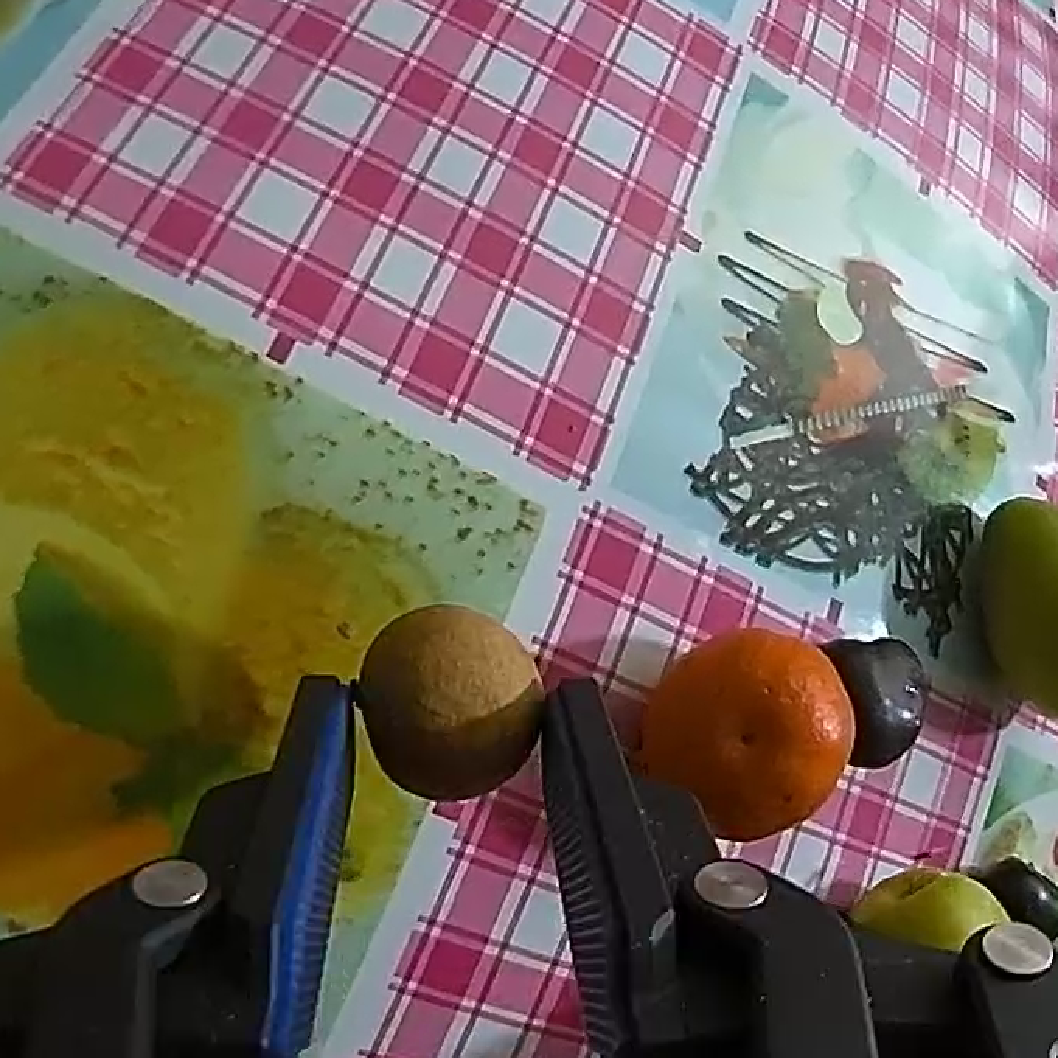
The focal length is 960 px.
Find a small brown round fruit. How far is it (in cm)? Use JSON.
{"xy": [454, 698], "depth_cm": 11.7}
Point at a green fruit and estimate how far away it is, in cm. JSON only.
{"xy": [1057, 605], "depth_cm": 17.4}
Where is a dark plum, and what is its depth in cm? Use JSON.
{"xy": [872, 698], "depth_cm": 16.5}
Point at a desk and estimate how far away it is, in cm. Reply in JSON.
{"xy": [390, 106], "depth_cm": 18.4}
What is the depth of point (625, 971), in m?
0.070
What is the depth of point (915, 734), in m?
0.167
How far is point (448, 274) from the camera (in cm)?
17.9
